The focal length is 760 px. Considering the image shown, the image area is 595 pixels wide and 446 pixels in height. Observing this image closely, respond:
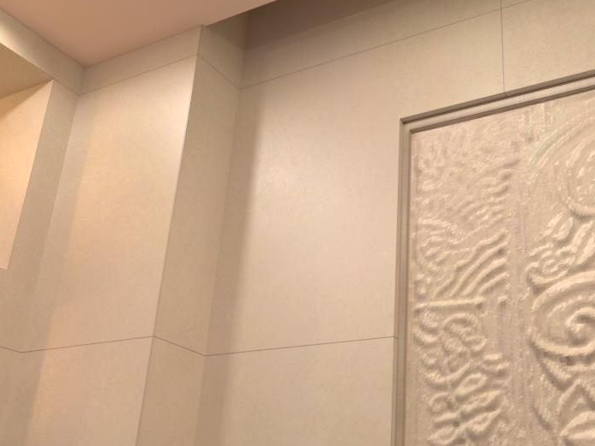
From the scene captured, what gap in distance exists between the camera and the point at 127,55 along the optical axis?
6.04 feet

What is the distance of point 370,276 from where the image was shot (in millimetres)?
1397

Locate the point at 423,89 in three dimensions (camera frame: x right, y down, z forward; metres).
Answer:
(0.25, -0.26, 1.50)

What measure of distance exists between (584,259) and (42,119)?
1236 millimetres

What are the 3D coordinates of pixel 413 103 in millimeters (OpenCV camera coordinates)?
(230, -238, 1499)

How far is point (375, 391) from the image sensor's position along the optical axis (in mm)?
1299

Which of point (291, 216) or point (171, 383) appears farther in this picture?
point (291, 216)

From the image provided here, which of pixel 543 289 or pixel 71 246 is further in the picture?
pixel 71 246

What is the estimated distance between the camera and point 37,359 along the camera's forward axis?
1.59m

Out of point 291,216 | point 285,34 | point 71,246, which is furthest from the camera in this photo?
point 285,34

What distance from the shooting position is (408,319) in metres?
1.35

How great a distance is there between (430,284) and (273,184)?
442 mm

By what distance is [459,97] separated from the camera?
1.44 meters

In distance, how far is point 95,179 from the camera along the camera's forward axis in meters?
1.72

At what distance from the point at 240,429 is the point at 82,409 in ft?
0.99

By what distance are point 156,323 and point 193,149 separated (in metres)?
0.39

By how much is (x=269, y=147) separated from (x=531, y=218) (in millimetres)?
621

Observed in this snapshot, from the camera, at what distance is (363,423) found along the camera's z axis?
129 centimetres

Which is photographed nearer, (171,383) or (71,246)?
(171,383)

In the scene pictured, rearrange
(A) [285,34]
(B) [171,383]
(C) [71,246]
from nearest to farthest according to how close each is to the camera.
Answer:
(B) [171,383] → (C) [71,246] → (A) [285,34]

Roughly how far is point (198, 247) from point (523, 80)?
0.72 meters

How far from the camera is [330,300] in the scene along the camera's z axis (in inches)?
56.2

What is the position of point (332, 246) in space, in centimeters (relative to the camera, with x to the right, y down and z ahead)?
(7, 5, 147)
